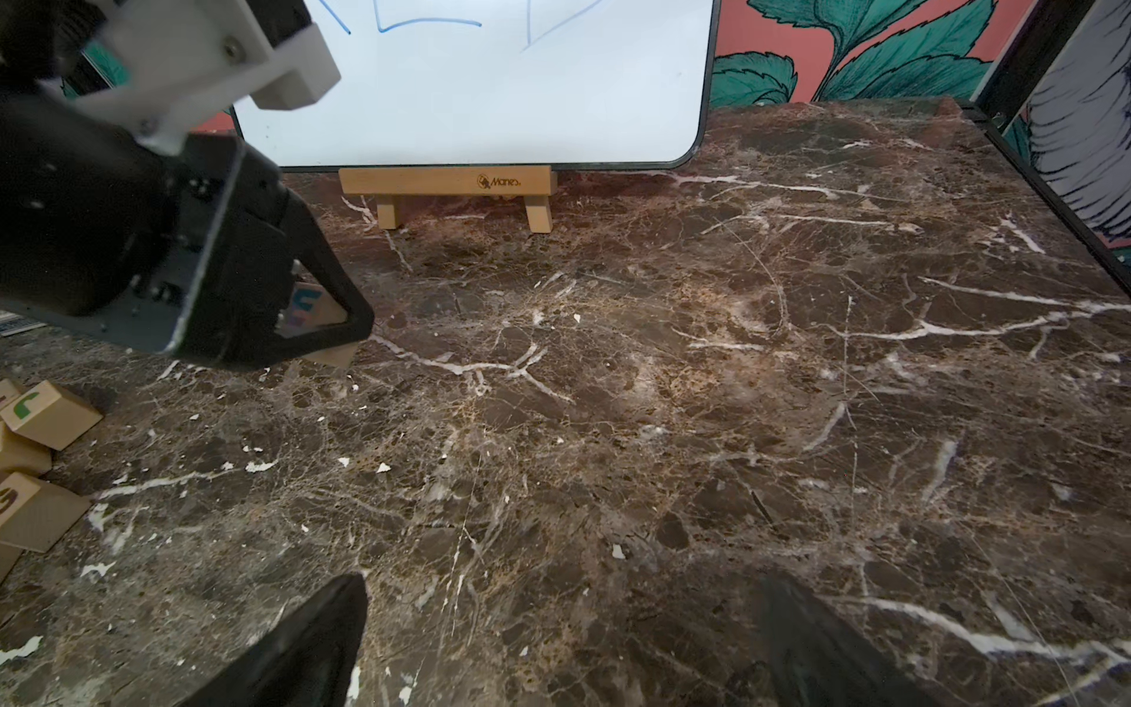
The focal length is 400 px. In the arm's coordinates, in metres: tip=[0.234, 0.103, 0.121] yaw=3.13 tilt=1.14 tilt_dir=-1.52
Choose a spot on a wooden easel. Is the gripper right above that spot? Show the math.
Wooden easel: pixel (532, 182)
Going straight down, the gripper lands at: (592, 644)
Gap right in the picture ≈ -0.033 m
Gap up in the picture ≈ 0.286 m
Picture right, in the arm's axes = (cos(yaw), sin(yaw)) = (cos(3.13), sin(3.13)) = (-1.000, 0.012)
Picture up, in the arm's axes = (-sin(yaw), cos(yaw)) = (-0.012, -1.000)
Move = gap right × picture right + gap up × picture up = -0.033 × (-1.000, 0.012) + 0.286 × (-0.012, -1.000) = (0.030, -0.286) m
Goal = tip + move = (0.234, 0.103) + (0.030, -0.286) = (0.264, -0.183) m
Distance to move = √(0.030² + (-0.286)²) = 0.288 m
Lined up (within 0.02 m)? 0.288 ≥ 0.02, so no
